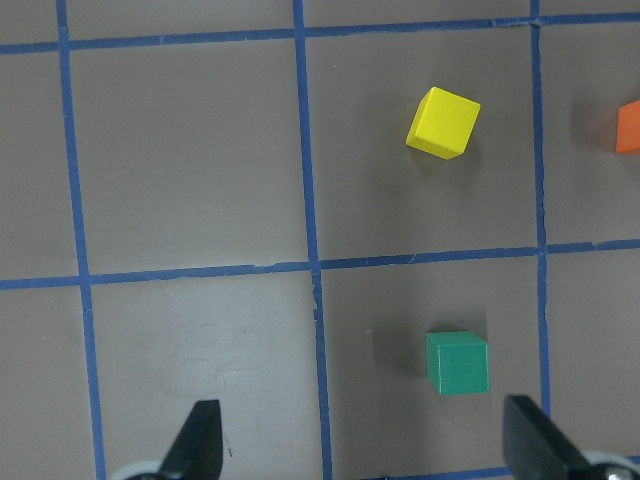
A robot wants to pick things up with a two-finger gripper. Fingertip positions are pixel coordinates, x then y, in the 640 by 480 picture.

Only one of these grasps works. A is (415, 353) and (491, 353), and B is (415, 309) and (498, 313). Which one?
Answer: A

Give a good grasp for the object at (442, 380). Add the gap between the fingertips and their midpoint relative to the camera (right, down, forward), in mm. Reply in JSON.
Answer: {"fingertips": [[412, 360], [494, 355]], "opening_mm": 84, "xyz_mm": [134, 119, 475]}

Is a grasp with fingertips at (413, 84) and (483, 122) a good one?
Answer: Yes

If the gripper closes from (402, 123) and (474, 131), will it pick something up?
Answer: Yes

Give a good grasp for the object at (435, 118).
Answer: [[405, 114], [471, 139]]

